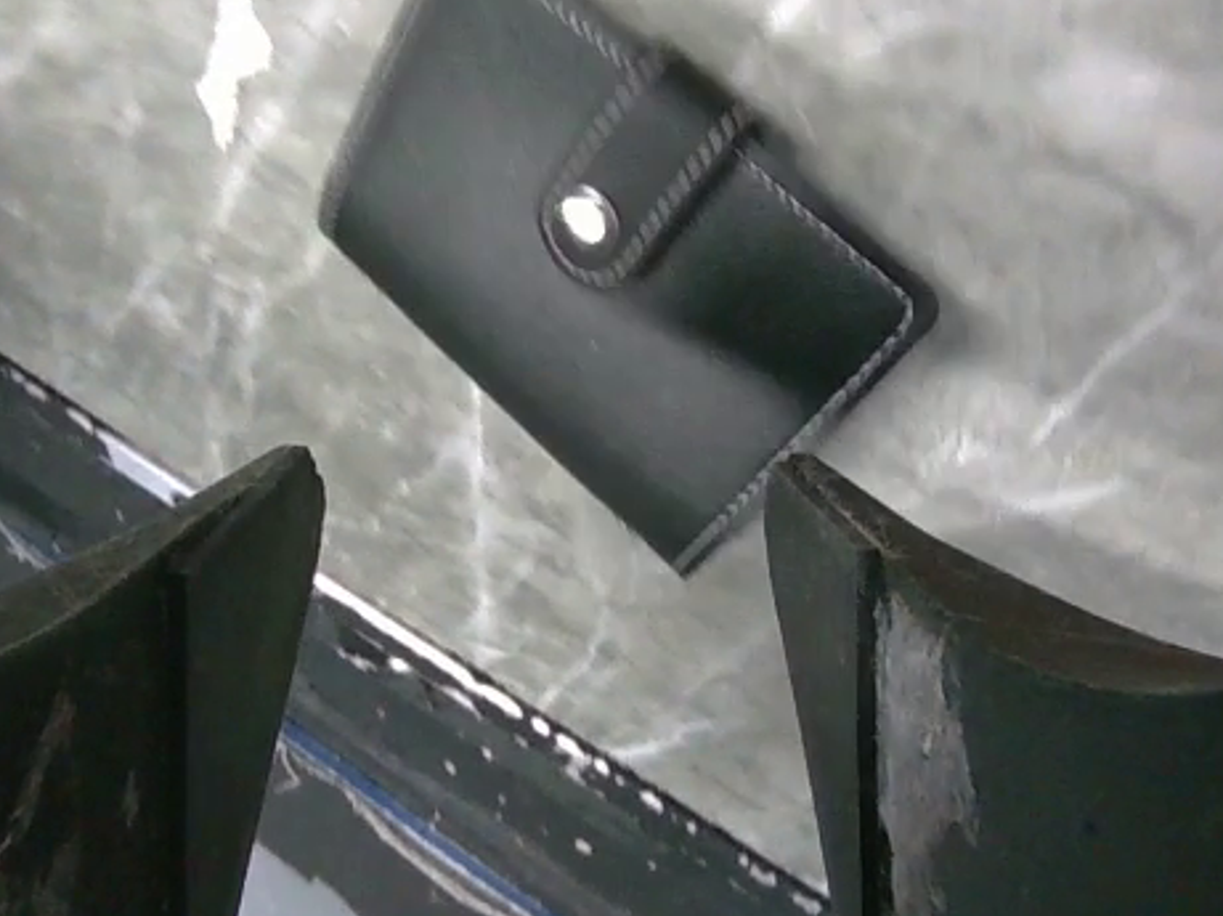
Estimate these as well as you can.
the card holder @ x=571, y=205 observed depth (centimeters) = 17.8
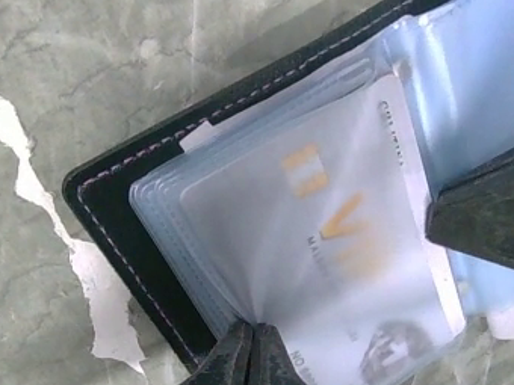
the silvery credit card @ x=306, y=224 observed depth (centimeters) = 13.9
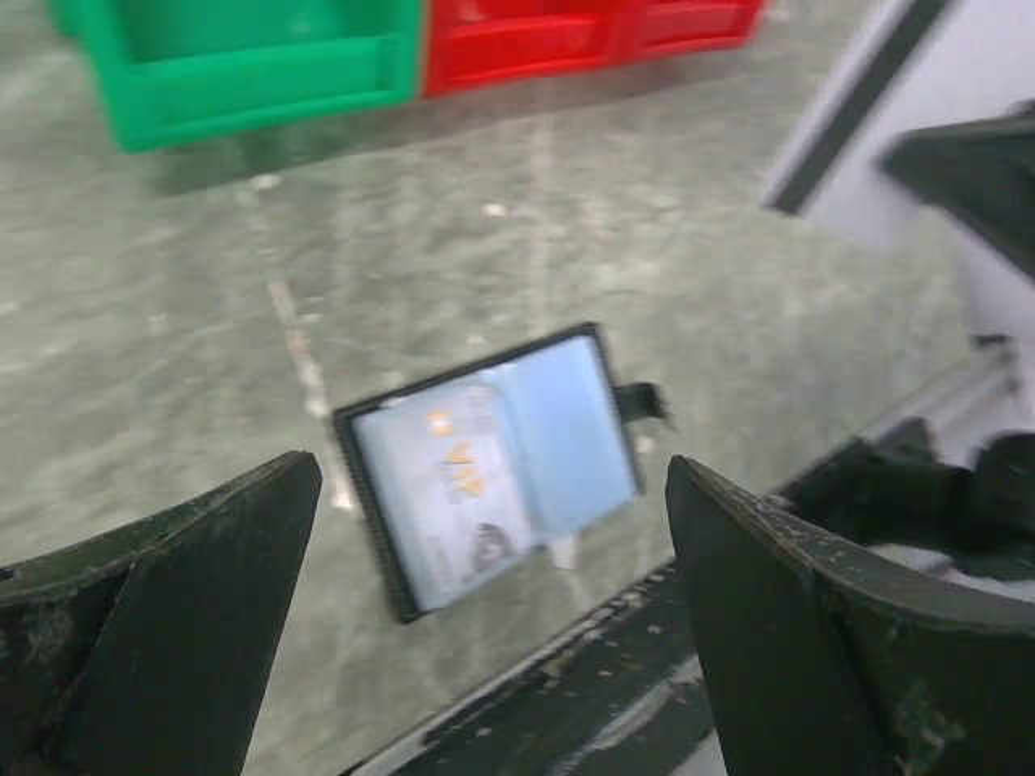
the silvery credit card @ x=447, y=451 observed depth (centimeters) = 29.5
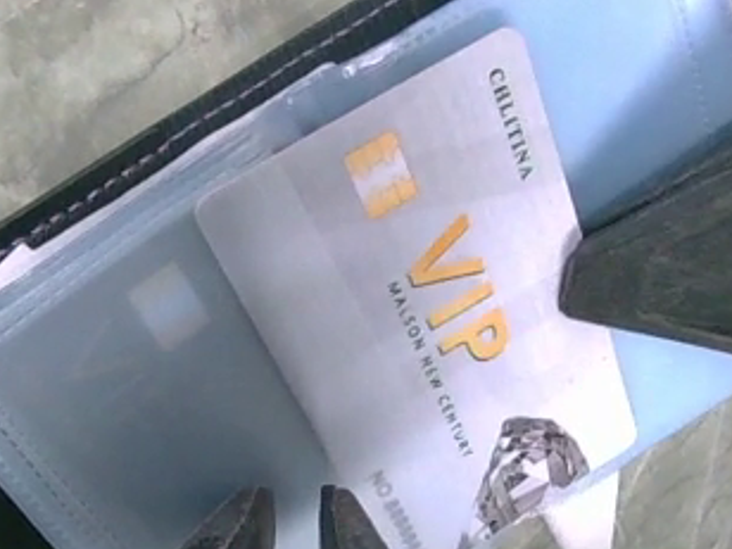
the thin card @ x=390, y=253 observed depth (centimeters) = 14.3
